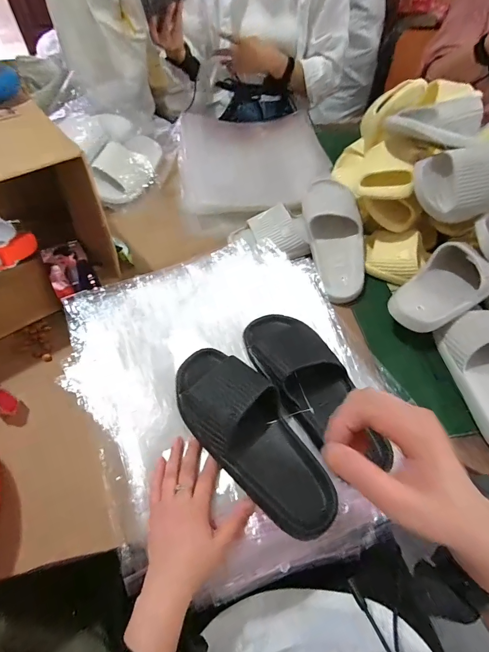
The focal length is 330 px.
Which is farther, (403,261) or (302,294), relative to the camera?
(403,261)

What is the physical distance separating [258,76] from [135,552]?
4.197ft

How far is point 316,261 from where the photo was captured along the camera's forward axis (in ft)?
2.080

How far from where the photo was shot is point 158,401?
0.470 meters

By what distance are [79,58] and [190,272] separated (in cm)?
233.3

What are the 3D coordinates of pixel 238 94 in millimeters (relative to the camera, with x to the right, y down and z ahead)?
(-20, -769, 1097)

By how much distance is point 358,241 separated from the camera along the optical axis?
621mm

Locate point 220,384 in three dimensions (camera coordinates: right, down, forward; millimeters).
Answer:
(-31, 76, 428)

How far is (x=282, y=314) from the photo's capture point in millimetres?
548

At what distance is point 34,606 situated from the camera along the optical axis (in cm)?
45.5

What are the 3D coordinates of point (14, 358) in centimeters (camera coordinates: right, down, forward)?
(-35.3, 4.9, 50.8)

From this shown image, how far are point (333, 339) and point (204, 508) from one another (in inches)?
11.85

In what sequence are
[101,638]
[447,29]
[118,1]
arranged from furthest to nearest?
[118,1]
[447,29]
[101,638]

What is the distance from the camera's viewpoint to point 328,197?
2.168 feet

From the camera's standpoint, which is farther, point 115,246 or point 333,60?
point 333,60

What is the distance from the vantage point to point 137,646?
0.324 metres

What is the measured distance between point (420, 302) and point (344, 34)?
938mm

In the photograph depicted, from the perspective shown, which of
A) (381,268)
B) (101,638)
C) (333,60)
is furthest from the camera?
(333,60)

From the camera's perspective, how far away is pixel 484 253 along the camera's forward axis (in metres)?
0.596

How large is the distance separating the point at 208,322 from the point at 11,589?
1.485 ft

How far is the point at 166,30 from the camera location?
2.691 ft

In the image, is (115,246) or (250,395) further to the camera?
(115,246)

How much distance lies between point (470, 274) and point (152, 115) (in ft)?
8.450
